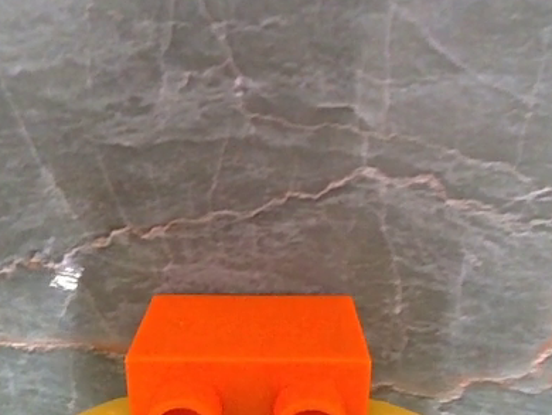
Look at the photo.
The 3D distance between the spot at pixel (79, 249) and the spot at pixel (159, 295) comes to 1.4 cm.
A string stretched from the spot at pixel (542, 388) to the spot at pixel (108, 387) would measure 7.5 cm.
Looking through the camera, the spot at pixel (470, 325) is about 9.2 cm away.
The spot at pixel (159, 295) appears at a camera distance of 8.8 cm.
